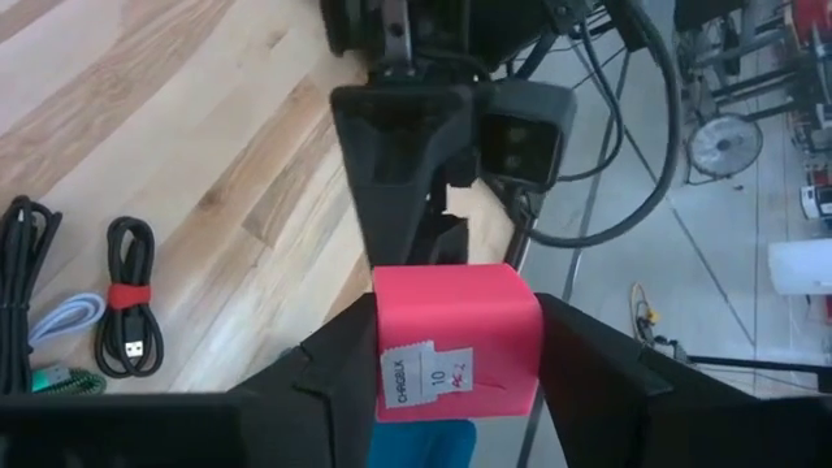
Q1. Determine whether the red block near (455, 319) is within 0.03 m of the end-effector fingertips.
A1. yes

